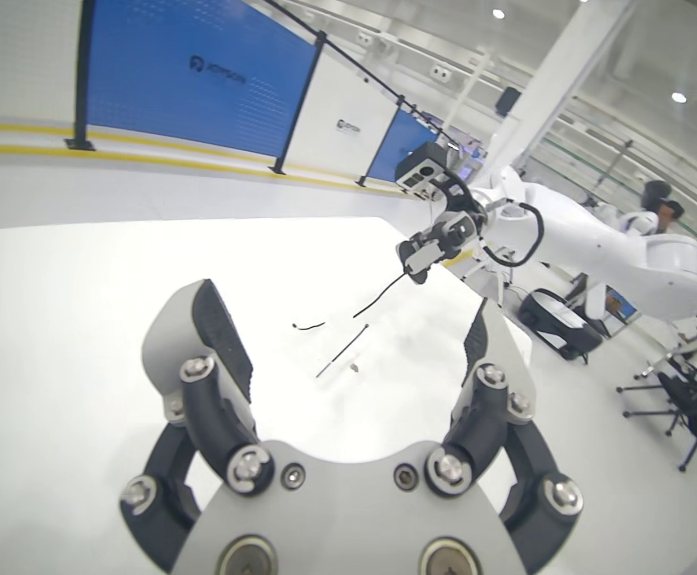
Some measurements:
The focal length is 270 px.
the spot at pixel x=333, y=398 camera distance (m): 0.308
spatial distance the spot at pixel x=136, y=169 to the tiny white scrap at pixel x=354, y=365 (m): 1.931
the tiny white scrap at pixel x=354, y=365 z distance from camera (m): 0.361
